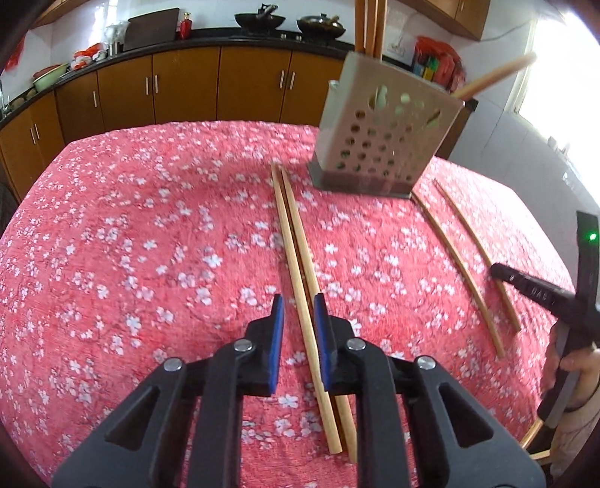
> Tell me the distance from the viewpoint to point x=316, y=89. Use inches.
44.2 in
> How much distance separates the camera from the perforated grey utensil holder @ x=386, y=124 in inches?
7.2 in
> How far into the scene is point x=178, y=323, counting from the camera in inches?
4.9 in
